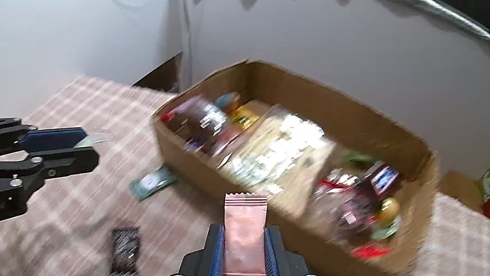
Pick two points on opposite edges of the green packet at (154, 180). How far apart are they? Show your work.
Physical size ≈ 4.7 cm
Edges: (132, 193), (171, 172)
Size in pixels = √((171 − 132)² + (193 − 172)²) = 44 px
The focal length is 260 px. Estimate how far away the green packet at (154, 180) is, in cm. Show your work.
Depth = focal length × physical size / size in pixels = 260 × 4.7 / 44 = 27.8 cm
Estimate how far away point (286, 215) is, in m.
0.165
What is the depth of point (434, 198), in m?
0.169
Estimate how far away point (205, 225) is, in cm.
22.8
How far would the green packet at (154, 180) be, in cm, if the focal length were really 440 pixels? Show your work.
Depth = focal length × physical size / size in pixels = 440 × 4.7 / 44 = 47.0 cm
